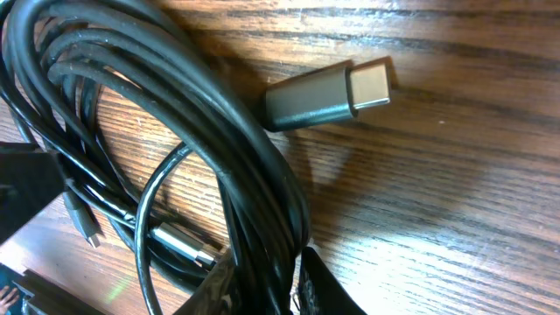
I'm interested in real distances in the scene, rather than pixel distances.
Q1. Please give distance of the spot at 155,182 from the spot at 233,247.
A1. 46 millimetres

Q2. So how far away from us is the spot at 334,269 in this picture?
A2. 104 millimetres

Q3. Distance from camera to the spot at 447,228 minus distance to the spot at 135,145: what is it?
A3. -39 millimetres

